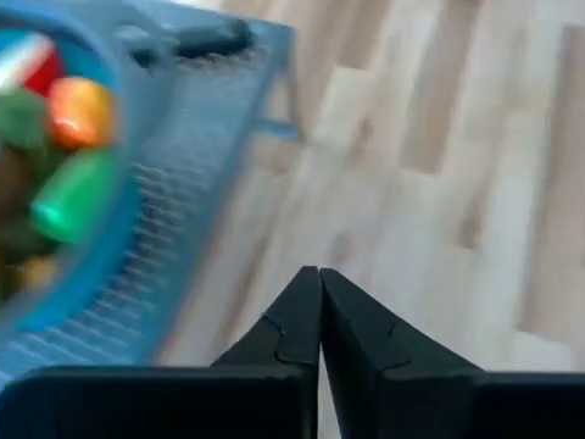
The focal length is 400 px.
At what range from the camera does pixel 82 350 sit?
0.221 meters

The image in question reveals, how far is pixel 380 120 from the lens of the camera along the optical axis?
42.8cm

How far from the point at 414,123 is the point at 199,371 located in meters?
0.429

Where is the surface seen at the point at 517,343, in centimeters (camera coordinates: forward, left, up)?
(34.3, -19.4, -10.7)

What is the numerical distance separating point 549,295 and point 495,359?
0.255 feet

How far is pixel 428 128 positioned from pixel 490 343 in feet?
0.720

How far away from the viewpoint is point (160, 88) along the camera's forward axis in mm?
178

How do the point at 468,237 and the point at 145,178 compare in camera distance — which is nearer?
the point at 145,178

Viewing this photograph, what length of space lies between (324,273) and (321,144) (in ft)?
1.093

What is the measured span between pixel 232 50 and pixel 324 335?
0.842ft

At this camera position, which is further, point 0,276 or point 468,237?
point 468,237

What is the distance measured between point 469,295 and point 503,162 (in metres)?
0.144

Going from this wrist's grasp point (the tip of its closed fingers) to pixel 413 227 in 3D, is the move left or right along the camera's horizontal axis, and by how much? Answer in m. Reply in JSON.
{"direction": "right", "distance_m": 0.110}

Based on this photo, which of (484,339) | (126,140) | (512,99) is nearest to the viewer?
(126,140)

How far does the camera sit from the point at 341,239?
0.383 meters

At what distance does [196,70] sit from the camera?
11.46 inches

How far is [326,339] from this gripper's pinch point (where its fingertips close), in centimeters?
2.1

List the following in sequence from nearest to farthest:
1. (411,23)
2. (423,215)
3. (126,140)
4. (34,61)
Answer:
(126,140) → (34,61) → (423,215) → (411,23)

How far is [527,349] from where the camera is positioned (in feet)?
1.120

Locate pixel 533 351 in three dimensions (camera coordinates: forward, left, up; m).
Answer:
(0.340, -0.206, -0.113)

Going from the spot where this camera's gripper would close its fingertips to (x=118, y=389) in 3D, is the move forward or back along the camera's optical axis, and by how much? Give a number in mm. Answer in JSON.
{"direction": "back", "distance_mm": 75}

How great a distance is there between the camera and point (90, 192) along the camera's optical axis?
18.1cm

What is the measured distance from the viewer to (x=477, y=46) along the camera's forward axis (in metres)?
0.457

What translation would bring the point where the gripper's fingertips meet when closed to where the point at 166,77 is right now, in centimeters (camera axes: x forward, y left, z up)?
(7.1, 6.5, 8.6)

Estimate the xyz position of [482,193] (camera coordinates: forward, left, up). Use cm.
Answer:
(39.4, -18.7, 2.6)

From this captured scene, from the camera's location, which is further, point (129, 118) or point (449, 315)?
point (449, 315)

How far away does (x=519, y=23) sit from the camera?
46.6 centimetres
